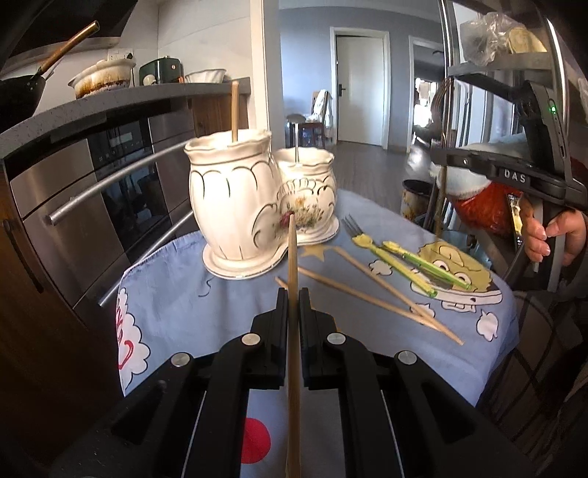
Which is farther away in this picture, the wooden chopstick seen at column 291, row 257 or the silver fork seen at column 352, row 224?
The silver fork sits farther back.

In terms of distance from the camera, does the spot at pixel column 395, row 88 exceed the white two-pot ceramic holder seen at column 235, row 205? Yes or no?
yes

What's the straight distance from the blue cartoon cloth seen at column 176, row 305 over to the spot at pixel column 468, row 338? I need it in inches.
About 11.9 inches, straight-line.

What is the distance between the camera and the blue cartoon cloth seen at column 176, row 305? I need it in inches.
It's roughly 8.2 inches from the lens.

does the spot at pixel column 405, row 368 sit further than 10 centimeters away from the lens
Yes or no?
no

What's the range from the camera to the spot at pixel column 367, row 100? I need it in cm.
I'd estimate 297.3 centimeters.

